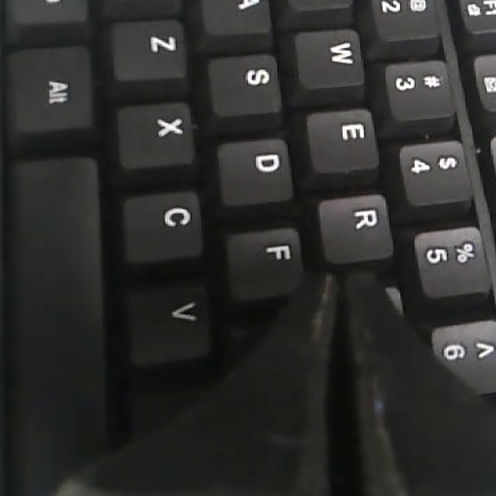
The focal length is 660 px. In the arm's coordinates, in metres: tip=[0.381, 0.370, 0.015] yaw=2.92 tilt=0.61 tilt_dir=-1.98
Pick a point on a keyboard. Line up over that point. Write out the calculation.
Keyboard: pixel (212, 91)
Where the gripper would land: (333, 354)
Gap right in the picture: about -0.026 m
Gap up in the picture: about 0.053 m
Picture right, in the arm's axes = (cos(yaw), sin(yaw)) = (cos(2.92), sin(2.92)) = (-0.976, 0.220)
Picture up, in the arm's axes = (-sin(yaw), cos(yaw)) = (-0.220, -0.976)
Move = gap right * picture right + gap up * picture up = -0.026 * (-0.976, 0.220) + 0.053 * (-0.220, -0.976) = (0.014, -0.057) m
Goal = tip + move = (0.381, 0.370) + (0.014, -0.057) = (0.395, 0.313) m
Distance to move = sqrt(0.014^2 + (-0.057)^2) = 0.059 m
Lined up before the move (within 0.02 m)? 0.059 >= 0.02, so no
